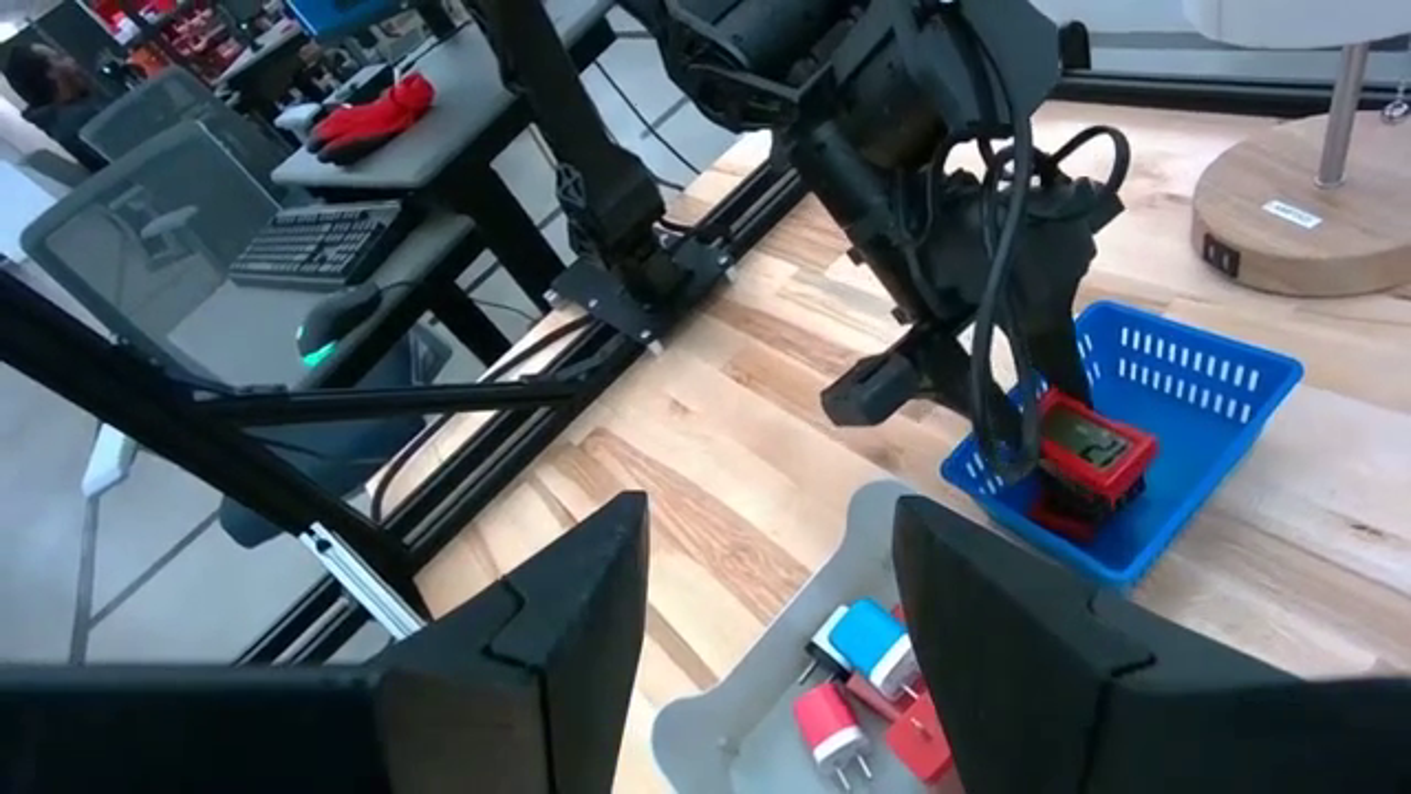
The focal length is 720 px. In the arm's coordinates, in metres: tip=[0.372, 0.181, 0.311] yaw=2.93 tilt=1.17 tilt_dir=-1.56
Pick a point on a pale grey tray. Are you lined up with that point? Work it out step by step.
Pale grey tray: at (728, 746)
Spot straight below the gripper: below the picture
Error right in the picture ~ -0.157 m
Error up in the picture ~ 0.077 m
Picture right, in the arm's axes = (cos(yaw), sin(yaw)) = (cos(2.93), sin(2.93)) = (-0.978, 0.210)
Picture up, in the arm's axes = (-sin(yaw), cos(yaw)) = (-0.210, -0.978)
Move = error right * picture right + error up * picture up = -0.157 * (-0.978, 0.210) + 0.077 * (-0.210, -0.978) = (0.137, -0.108) m
New position = tip + move = (0.372, 0.181) + (0.137, -0.108) = (0.509, 0.073) m
Length of the move = sqrt(0.137**2 + (-0.108)**2) = 0.174 m
Lined up (within 0.02 m)? 0.174 >= 0.02, so no
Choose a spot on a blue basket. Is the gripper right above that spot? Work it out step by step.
Blue basket: at (1187, 384)
Spot straight below the gripper: below the picture
Error right in the picture ~ 0.146 m
Error up in the picture ~ 0.233 m
Picture right, in the arm's axes = (cos(yaw), sin(yaw)) = (cos(2.93), sin(2.93)) = (-0.978, 0.210)
Picture up, in the arm's axes = (-sin(yaw), cos(yaw)) = (-0.210, -0.978)
Move = error right * picture right + error up * picture up = 0.146 * (-0.978, 0.210) + 0.233 * (-0.210, -0.978) = (-0.192, -0.197) m
New position = tip + move = (0.372, 0.181) + (-0.192, -0.197) = (0.180, -0.016) m
Length of the move = sqrt((-0.192)**2 + (-0.197)**2) = 0.275 m
Lined up (within 0.02 m)? 0.275 >= 0.02, so no
